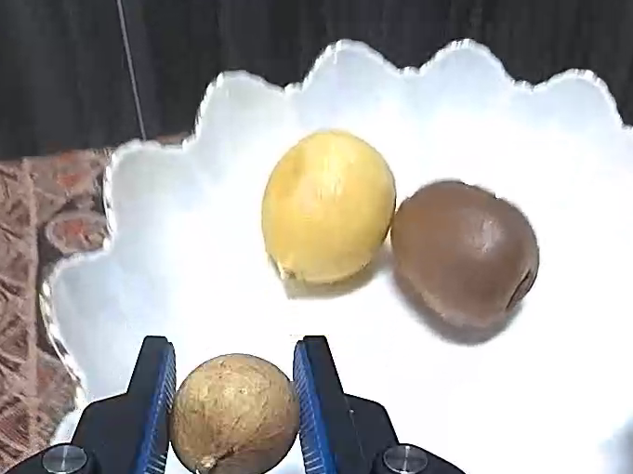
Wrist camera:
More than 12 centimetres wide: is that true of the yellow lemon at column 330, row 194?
no
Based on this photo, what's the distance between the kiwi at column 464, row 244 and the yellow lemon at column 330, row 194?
approx. 5.3 centimetres
